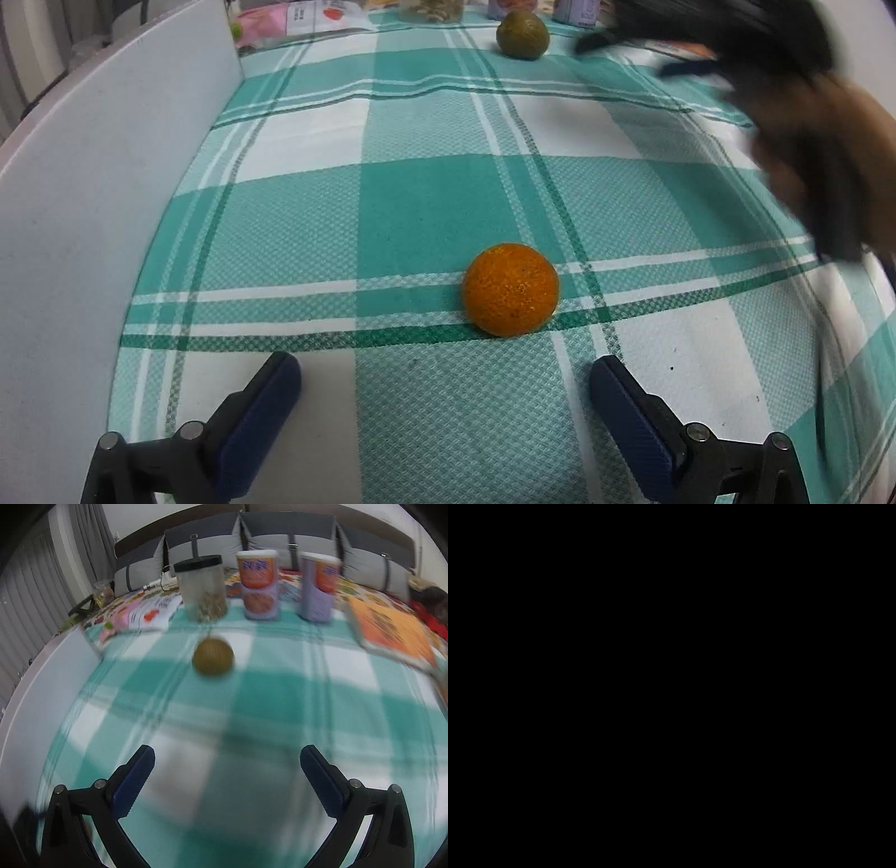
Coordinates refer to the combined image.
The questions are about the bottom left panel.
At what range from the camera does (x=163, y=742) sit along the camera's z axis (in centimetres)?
16.1

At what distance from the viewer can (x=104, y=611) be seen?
0.92m

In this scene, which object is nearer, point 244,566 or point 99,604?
point 244,566

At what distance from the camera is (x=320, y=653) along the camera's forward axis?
19.9cm

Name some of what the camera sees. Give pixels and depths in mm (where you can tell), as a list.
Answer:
- orange book [392, 630]
- cloth [280, 700]: 168 mm

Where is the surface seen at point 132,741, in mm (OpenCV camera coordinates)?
(-104, 49, 166)

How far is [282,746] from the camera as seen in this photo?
0.460ft

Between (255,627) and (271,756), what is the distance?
7.86 inches

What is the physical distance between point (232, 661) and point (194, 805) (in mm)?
154

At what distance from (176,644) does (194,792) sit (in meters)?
0.22

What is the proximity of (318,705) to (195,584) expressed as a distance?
0.833ft

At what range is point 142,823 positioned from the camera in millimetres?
112

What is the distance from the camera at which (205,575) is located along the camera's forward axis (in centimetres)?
22.3

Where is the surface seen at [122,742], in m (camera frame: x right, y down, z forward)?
(-0.119, 0.052, 0.166)

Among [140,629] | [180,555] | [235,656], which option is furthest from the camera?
[180,555]

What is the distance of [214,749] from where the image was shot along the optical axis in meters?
0.15

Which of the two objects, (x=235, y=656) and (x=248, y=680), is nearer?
(x=248, y=680)

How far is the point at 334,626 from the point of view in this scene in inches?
9.22
